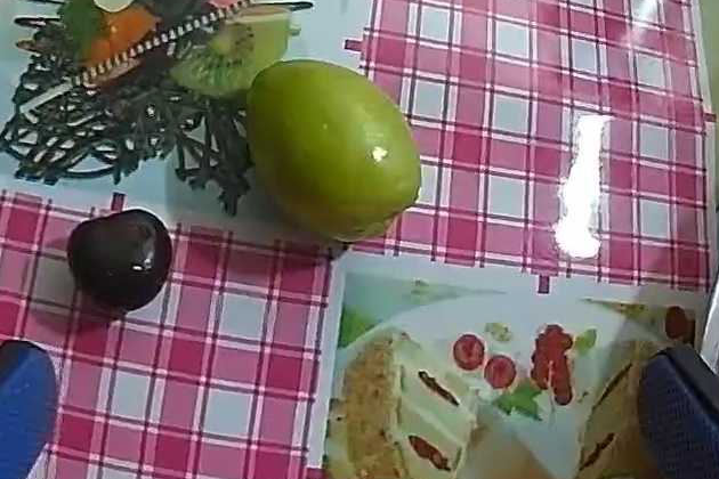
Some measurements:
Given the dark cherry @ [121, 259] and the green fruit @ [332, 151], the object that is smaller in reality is the dark cherry.
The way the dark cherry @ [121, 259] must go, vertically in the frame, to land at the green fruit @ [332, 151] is up.
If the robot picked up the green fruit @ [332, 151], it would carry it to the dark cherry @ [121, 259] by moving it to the left in the frame.
